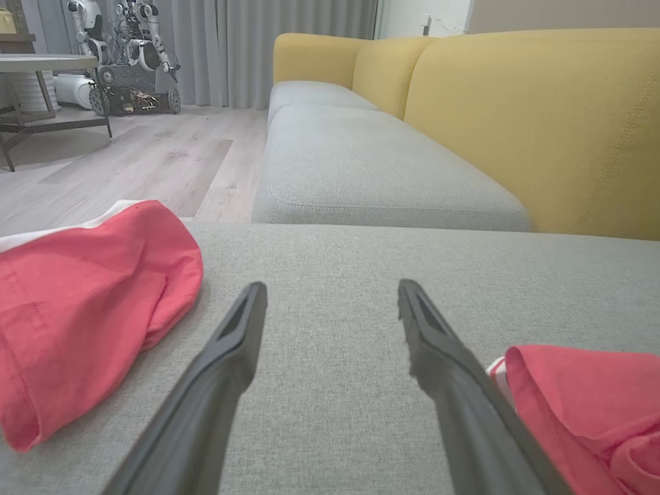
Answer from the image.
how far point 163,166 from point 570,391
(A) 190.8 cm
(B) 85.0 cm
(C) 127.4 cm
A
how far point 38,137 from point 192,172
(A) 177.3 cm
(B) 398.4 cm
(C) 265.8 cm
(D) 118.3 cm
D
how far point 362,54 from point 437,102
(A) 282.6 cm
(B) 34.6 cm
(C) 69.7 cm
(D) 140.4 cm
D
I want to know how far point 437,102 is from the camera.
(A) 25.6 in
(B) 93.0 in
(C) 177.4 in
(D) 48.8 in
D
